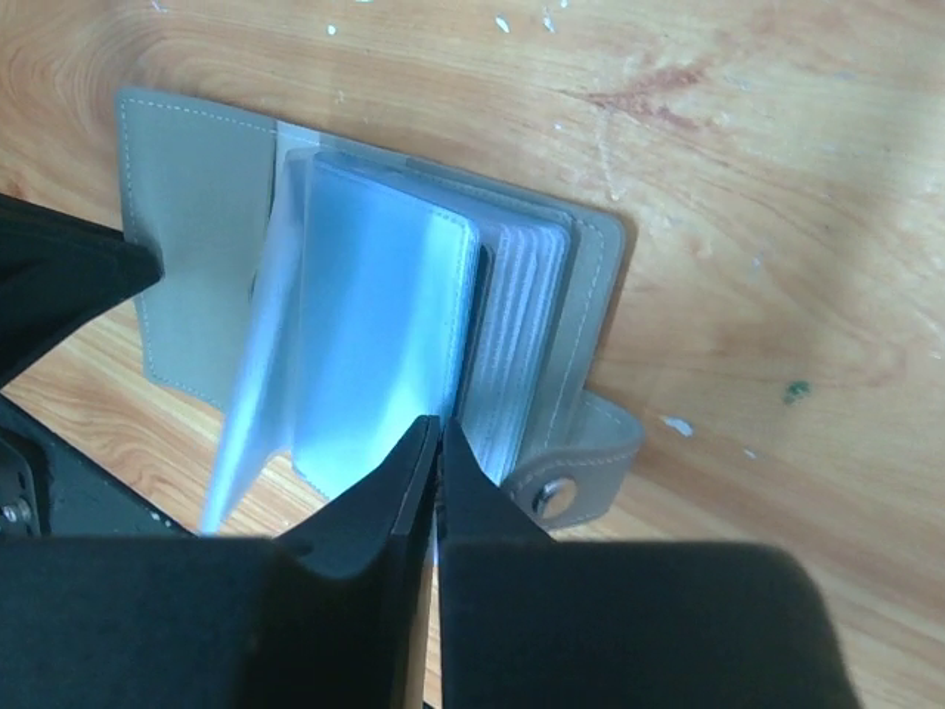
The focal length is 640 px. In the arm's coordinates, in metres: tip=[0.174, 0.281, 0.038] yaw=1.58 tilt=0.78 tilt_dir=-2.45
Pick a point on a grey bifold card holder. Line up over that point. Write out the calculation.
Grey bifold card holder: at (383, 291)
Where the gripper would land: (487, 402)
Offset right in the image ≈ -0.020 m
Offset up in the image ≈ 0.031 m
Image right, in the arm's axes = (cos(yaw), sin(yaw)) = (cos(1.58), sin(1.58)) = (-0.009, 1.000)
Image up, in the arm's axes = (-sin(yaw), cos(yaw)) = (-1.000, -0.009)
Move = offset right * image right + offset up * image up = -0.020 * (-0.009, 1.000) + 0.031 * (-1.000, -0.009) = (-0.031, -0.020) m
Target = tip + move = (0.174, 0.281) + (-0.031, -0.020) = (0.143, 0.261) m
Distance to move = sqrt((-0.031)^2 + (-0.020)^2) = 0.037 m
Lined up before moving (within 0.02 m)? 0.037 >= 0.02, so no
